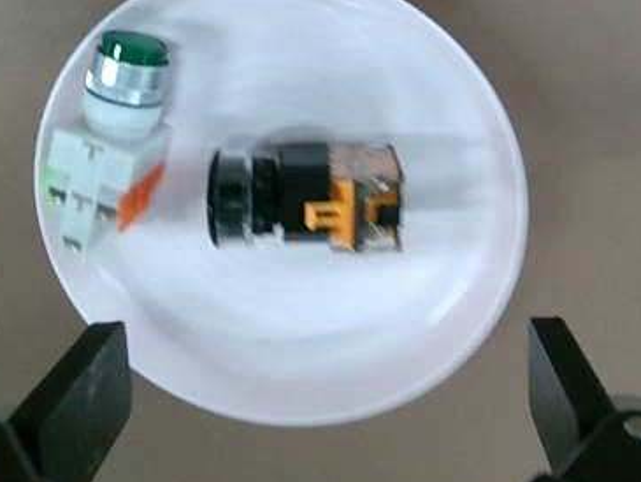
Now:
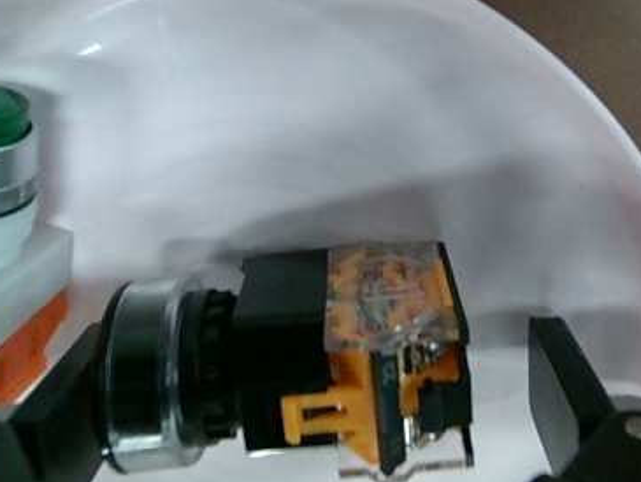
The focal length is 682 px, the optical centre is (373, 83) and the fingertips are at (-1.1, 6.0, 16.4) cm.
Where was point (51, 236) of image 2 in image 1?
[163, 127]
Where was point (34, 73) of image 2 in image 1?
[166, 30]
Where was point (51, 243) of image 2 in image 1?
[163, 131]
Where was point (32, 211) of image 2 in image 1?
[161, 109]
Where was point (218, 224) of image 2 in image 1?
[263, 127]
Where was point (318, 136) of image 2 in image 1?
[327, 79]
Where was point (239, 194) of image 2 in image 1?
[277, 110]
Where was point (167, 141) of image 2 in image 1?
[239, 76]
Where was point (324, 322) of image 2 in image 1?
[329, 170]
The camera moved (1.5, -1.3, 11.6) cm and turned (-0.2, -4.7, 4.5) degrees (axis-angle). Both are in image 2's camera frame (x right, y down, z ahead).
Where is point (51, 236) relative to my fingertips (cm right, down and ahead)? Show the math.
Same point in image 1: (163, 127)
Lens distortion: small
Without the rotation = (163, 127) rotated by (0.2, 4.7, -4.5) degrees = (227, 138)
Parallax in x = 227 - 51 = 176 px
Pixels from centre = 227 - 373 = -146 px
Depth = (focal length * move right - pixels from centre * move ahead) / parallax = (682 * 1.5 - (-146) * 11.6) / 176 = (1023 - (-1693.6)) / 176 = 2716.6 / 176 = 15.4 cm
Right of the camera = (x - centre x) * depth / focal length = (51 - 373) * 15.4 / 682 = -7.3 cm
Down from the camera = (y - centre y) * depth / focal length = (236 - 83) * 15.4 / 682 = 3.5 cm
Offset = (right, down, depth) - fingertips = (-7.3, 3.5, 15.4) - (-1.1, 6.0, 16.4) = (-6.2, -2.5, -1.0) cm
Between the fingers? no
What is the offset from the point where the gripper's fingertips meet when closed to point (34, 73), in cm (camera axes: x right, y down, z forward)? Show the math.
Same point in image 1: (166, 30)
Lens distortion: small
Without the rotation = (166, 30) rotated by (0.2, 4.7, -4.5) degrees = (222, 43)
Parallax in x = 222 - 34 = 188 px
Pixels from centre = 222 - 373 = -151 px
Depth = (focal length * move right - pixels from centre * move ahead) / parallax = (682 * 1.5 - (-151) * 11.6) / 188 = (1023 - (-1751.6)) / 188 = 2774.6 / 188 = 14.8 cm
Right of the camera = (x - centre x) * depth / focal length = (34 - 373) * 14.8 / 682 = -7.4 cm
Down from the camera = (y - centre y) * depth / focal length = (73 - 83) * 14.8 / 682 = -0.2 cm
Offset = (right, down, depth) - fingertips = (-7.4, -0.2, 14.8) - (-1.1, 6.0, 16.4) = (-6.3, -6.2, -1.6) cm
Between the fingers? no
